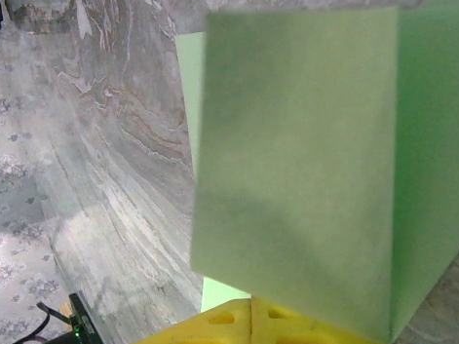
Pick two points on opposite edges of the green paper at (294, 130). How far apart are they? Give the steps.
Actual size: about 6.0 cm
Edge pixels: (290, 306), (298, 12)
Size in pixels = sqrt((298 - 290)^2 + (306 - 12)^2) = 294 px
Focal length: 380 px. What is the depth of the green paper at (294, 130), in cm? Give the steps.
Distance from the camera = focal length * actual size / size in pixels = 380 * 6.0 / 294 = 7.8 cm
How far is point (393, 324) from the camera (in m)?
0.064
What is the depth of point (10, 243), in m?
0.667
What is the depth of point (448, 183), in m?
0.050
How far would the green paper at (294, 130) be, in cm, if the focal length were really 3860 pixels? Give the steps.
Distance from the camera = focal length * actual size / size in pixels = 3860 * 6.0 / 294 = 78.8 cm
